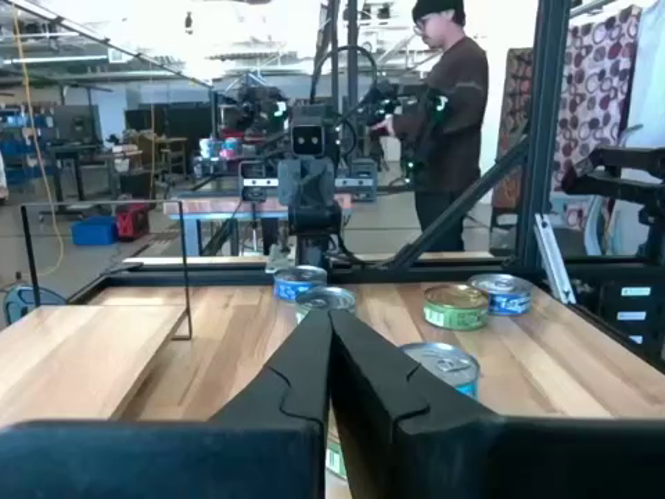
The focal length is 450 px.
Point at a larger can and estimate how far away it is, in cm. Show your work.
Pixel: (323, 298)
Edges: (297, 306), (353, 296)
Size in the image = √((353 - 297)² + (306 - 296)²) = 57 px
True size ≈ 7.8 cm
Distance = focal length · true size / size in the image = 450 · 7.8 / 57 = 61.6 cm
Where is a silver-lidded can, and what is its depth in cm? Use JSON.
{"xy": [444, 359], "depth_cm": 44.4}
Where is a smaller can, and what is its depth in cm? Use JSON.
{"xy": [507, 290], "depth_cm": 62.3}
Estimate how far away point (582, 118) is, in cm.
261.0
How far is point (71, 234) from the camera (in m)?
4.748
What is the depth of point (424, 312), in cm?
62.0
